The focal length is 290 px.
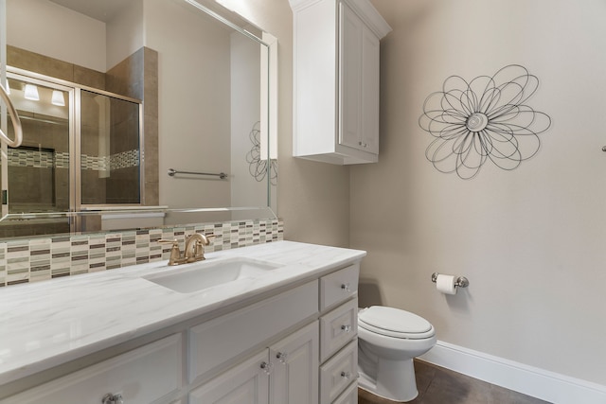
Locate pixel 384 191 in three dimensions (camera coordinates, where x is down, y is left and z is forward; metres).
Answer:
(-0.08, -0.62, 2.24)

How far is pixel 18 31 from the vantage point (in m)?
0.90

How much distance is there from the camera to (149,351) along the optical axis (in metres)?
0.62

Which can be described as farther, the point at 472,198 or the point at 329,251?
the point at 472,198

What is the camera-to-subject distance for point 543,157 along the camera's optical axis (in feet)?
5.47

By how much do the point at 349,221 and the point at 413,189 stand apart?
575mm

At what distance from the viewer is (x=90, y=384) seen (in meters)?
0.54

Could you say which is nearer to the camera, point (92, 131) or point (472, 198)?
point (92, 131)

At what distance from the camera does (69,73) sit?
39.0 inches

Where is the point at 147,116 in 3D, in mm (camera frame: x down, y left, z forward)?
(-347, 634, 1199)

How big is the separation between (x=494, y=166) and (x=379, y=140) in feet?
2.57

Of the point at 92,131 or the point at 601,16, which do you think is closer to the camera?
the point at 92,131

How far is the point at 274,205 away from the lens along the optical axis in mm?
1735

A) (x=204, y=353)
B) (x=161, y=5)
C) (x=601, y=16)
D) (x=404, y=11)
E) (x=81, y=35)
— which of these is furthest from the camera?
(x=404, y=11)

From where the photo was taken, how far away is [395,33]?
2.17 m

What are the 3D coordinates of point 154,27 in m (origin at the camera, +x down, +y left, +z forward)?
(-0.73, 0.62, 1.23)

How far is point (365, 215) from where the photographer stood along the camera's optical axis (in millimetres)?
2346

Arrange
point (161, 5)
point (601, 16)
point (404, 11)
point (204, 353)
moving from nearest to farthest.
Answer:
point (204, 353) < point (161, 5) < point (601, 16) < point (404, 11)

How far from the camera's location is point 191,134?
53.7 inches

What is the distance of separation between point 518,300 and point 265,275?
1.65 metres

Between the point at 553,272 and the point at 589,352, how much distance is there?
0.43 meters

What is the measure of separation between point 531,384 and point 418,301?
721 mm

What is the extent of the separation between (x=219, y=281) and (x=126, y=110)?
759 mm
